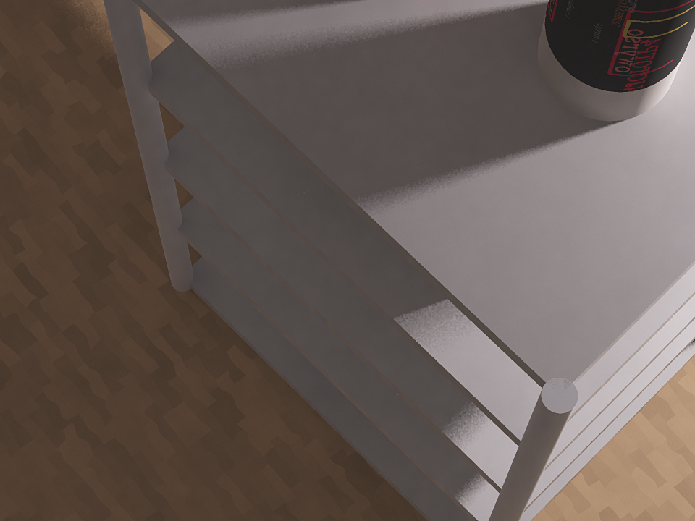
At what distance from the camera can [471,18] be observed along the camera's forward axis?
109.9 centimetres

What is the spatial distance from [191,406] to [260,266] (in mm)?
174

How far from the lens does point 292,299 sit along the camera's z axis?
147.2 centimetres

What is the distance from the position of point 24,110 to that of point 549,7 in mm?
744

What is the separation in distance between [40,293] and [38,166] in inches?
4.35

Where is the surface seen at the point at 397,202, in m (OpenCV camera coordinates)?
(0.026, -0.031, 1.065)

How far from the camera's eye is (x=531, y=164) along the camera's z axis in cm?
107.3

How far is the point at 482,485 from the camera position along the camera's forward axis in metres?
1.430

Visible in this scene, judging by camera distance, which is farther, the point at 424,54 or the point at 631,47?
the point at 424,54

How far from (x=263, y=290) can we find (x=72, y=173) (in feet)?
0.874

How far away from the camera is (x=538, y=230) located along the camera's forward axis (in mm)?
1061

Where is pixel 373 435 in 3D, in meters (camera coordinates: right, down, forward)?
(0.020, 0.138, 1.579)

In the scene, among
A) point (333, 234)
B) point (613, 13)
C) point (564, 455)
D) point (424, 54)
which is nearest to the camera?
point (613, 13)

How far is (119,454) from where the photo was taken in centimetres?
158.6

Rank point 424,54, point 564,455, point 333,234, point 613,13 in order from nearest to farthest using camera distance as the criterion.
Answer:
point 613,13 → point 424,54 → point 333,234 → point 564,455

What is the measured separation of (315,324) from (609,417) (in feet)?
0.733

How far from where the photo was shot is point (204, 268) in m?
1.621

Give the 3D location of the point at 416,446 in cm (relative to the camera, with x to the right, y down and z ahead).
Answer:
(5.0, 13.4, 143.8)

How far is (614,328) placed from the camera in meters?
1.045

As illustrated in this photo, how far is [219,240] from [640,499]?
0.394 metres

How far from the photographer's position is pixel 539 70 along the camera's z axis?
1090mm

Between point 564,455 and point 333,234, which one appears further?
point 564,455
